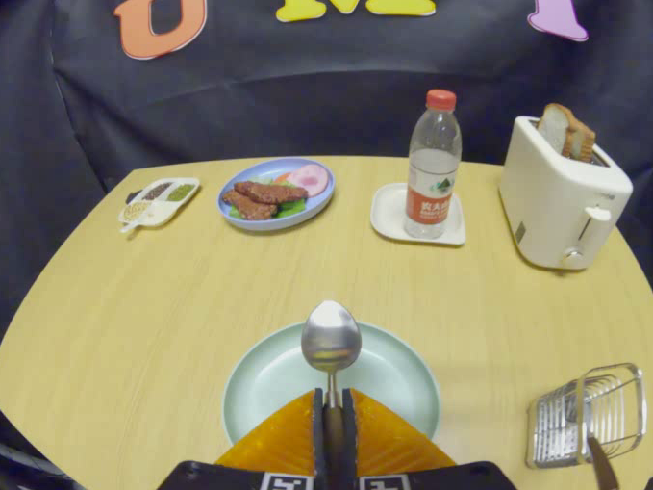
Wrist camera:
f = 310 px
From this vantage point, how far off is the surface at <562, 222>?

29.8 centimetres

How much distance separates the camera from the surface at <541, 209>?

31.6 centimetres

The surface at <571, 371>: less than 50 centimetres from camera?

yes

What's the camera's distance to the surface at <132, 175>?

77.0 centimetres

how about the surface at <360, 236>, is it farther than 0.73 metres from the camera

no

